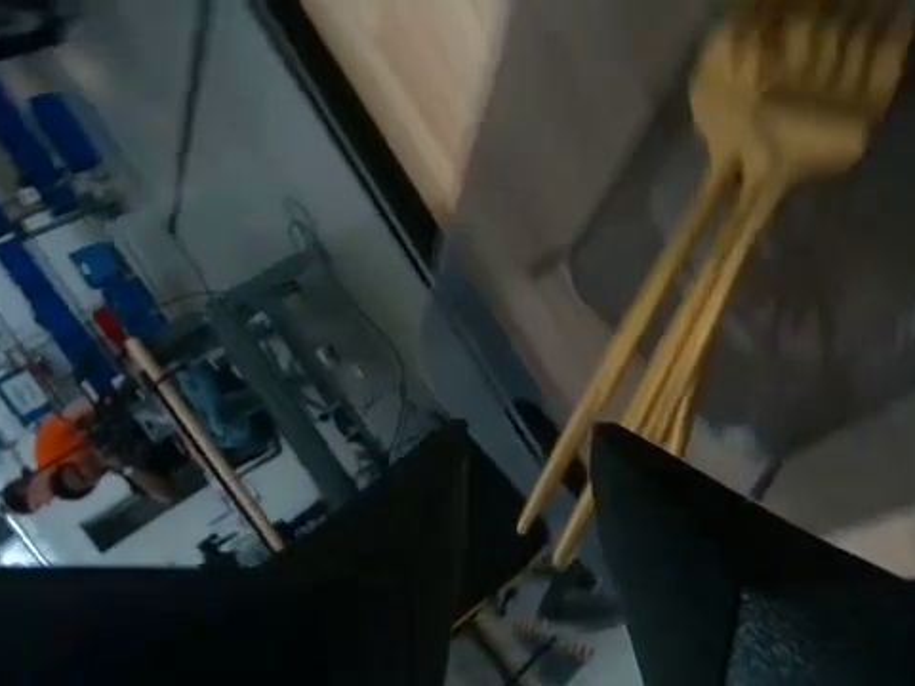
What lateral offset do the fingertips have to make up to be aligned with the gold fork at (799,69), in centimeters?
right: 5.5 cm
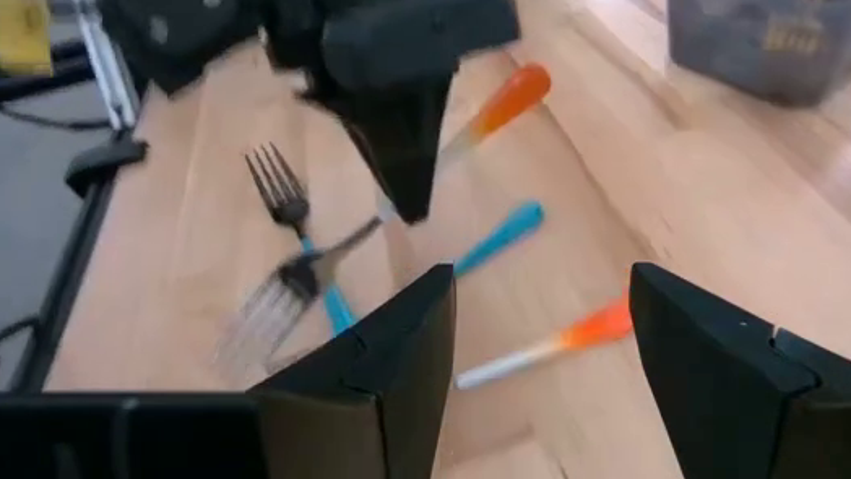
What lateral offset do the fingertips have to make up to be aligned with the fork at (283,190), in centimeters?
left: 16.3 cm
